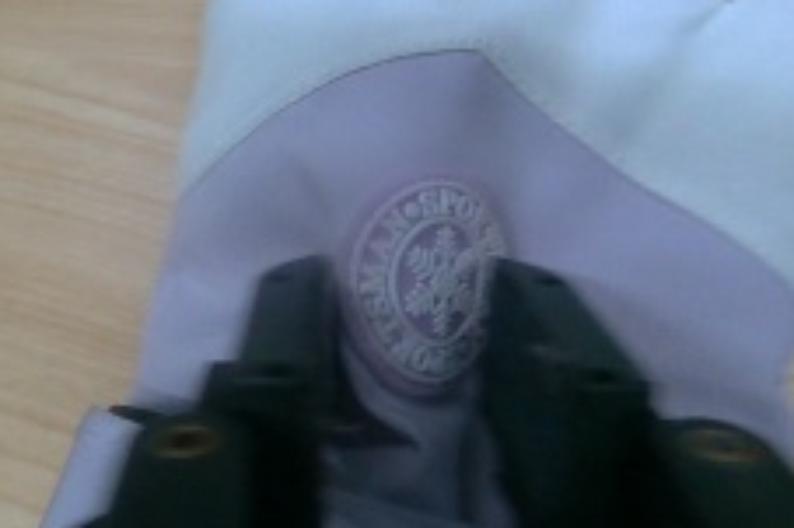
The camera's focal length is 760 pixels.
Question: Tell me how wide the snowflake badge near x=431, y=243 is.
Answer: About 1.7 cm

